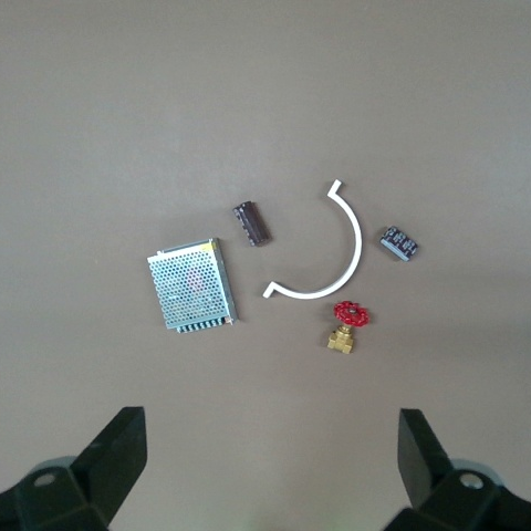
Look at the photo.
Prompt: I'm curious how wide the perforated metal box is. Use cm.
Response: It measures about 10.5 cm.

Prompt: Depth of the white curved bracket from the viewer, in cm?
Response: 62.7 cm.

